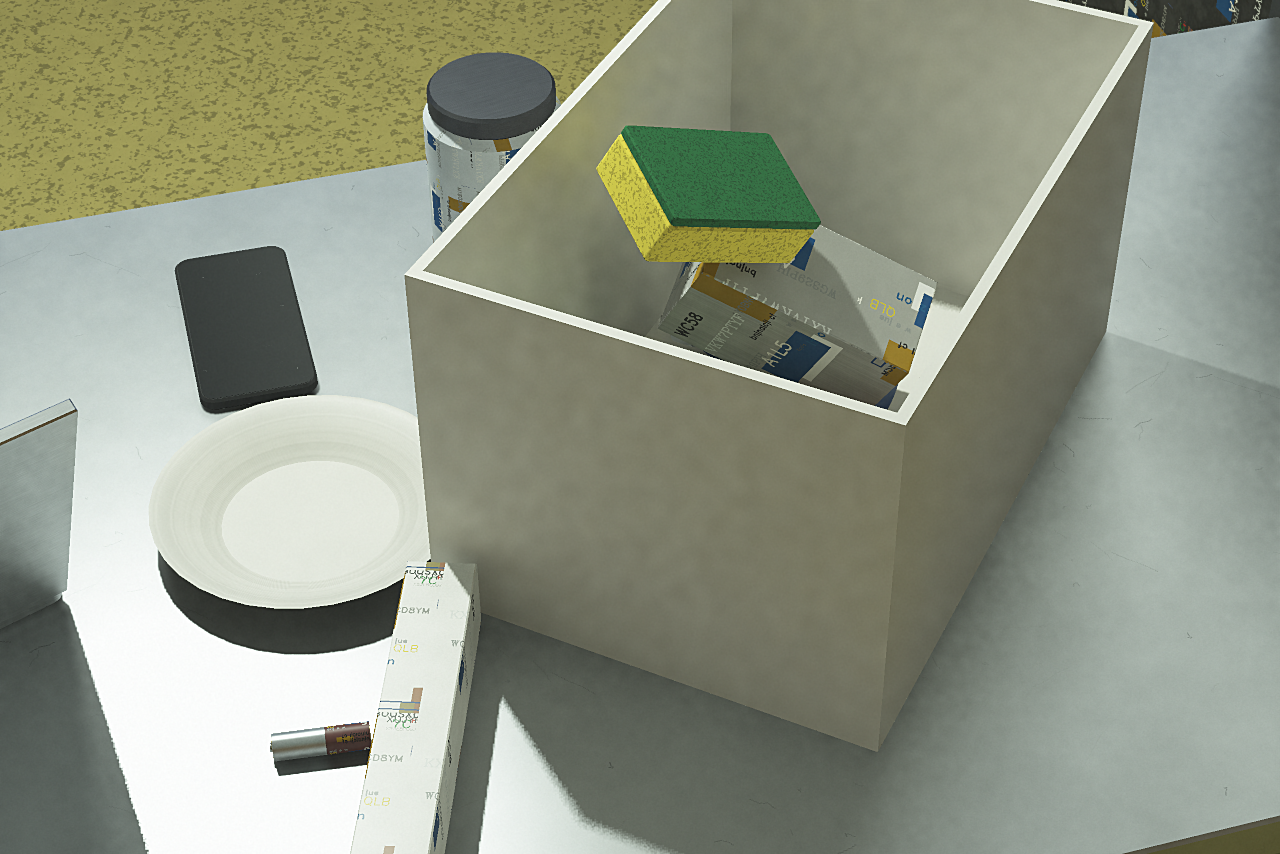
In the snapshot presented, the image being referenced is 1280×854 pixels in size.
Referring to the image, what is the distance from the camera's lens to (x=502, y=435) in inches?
46.72

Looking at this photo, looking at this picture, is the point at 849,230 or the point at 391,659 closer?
the point at 391,659

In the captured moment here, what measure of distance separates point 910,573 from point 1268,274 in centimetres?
47.0

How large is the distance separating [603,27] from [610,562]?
1846mm

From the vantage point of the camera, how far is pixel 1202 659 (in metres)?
1.251

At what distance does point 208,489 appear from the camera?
4.410ft

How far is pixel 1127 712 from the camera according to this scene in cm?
122.3

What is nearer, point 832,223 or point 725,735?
point 725,735

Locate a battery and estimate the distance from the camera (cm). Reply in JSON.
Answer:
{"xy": [320, 741], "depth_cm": 119.7}

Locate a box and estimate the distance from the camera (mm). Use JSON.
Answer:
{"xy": [807, 316], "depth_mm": 1277}

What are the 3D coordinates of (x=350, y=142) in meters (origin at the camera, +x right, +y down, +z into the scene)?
(-0.340, -0.334, 2.776)

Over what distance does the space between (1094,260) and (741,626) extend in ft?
1.089

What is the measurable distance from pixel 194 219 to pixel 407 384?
0.754 feet

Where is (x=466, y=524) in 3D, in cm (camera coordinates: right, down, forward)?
(-9.1, 5.1, 124.2)

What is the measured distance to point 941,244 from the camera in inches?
57.85

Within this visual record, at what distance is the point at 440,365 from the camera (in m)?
1.176

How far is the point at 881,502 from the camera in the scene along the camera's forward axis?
3.596 feet

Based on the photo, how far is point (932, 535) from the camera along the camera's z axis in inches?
46.30
